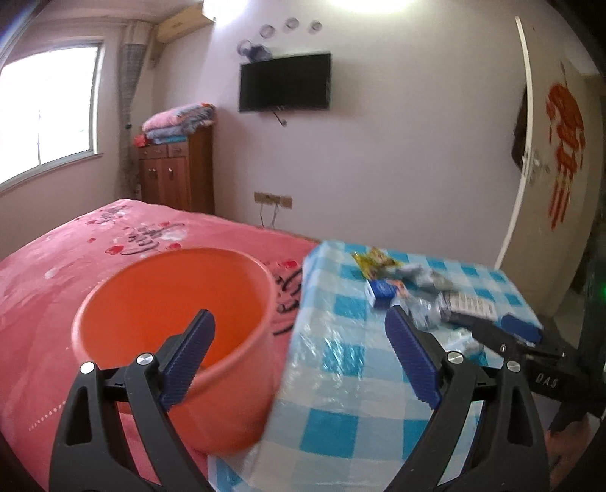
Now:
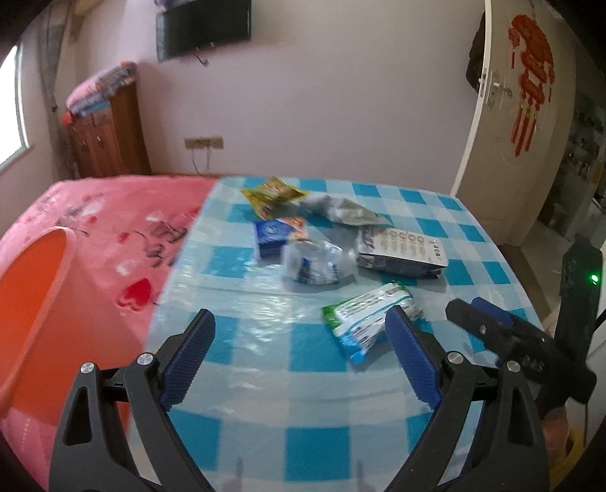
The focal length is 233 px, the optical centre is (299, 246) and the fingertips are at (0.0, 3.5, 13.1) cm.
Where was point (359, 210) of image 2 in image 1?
[441, 278]
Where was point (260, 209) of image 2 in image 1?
[369, 271]
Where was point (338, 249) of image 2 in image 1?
[428, 305]
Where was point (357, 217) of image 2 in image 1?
[441, 283]
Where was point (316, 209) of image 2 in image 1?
[407, 275]
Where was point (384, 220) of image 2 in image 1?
[457, 287]
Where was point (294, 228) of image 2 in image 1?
[398, 287]
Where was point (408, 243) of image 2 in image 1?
[472, 304]
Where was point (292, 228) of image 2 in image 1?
[397, 287]
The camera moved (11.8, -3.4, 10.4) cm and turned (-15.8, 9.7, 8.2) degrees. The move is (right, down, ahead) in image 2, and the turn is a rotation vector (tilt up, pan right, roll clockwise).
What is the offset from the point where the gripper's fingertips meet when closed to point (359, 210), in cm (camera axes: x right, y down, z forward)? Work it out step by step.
In image 1: (441, 278)
Lens distortion: too large to triangulate
Estimated depth ≈ 31.3 cm
Right of the camera ≈ 8.3 cm
Down from the camera ≈ -5.1 cm
From the fingertips = (right, down, depth) − fingertips = (8.3, -5.1, 31.3) − (0.0, 3.5, 13.1) = (8.3, -8.6, 18.2) cm
Would the fingertips close on that exact spot? no
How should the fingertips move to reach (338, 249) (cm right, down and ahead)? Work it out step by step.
In image 1: (428, 305)
Lens distortion: too large to triangulate
Estimated depth ≈ 28.8 cm
Right of the camera = (x − centre x) × depth ÷ focal length = (338 − 299) × 28.8 ÷ 233 = 4.8 cm
Down from the camera = (y − centre y) × depth ÷ focal length = (249 − 246) × 28.8 ÷ 233 = 0.4 cm
From the fingertips = (right, down, depth) − fingertips = (4.8, 0.4, 28.8) − (0.0, 3.5, 13.1) = (4.8, -3.1, 15.7) cm
Would the fingertips close on that exact spot? no
